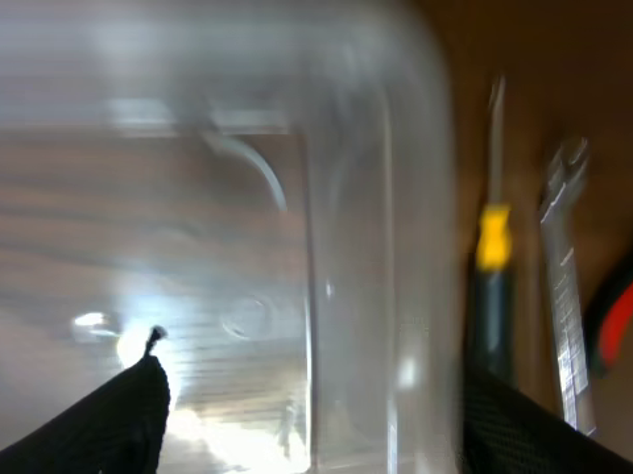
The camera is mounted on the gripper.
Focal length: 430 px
**Along the gripper's pointing direction, how far is the fingertip plane from the wrench? Measure in metres.**
The wrench: 0.115 m.

**Project the fingertip-to-screwdriver at (489, 315) vector onto the approach axis: how long is it? Measure in metres.**
Around 0.079 m forward.

**What lateral correction lines the TCP up with the screwdriver at (489, 315)? Measure in metres.**
Best guess: 0.079 m to the right.

**need to line up on the wrench, how much each way
Measure in metres.**
The move is 0.117 m to the right and 0.018 m up.

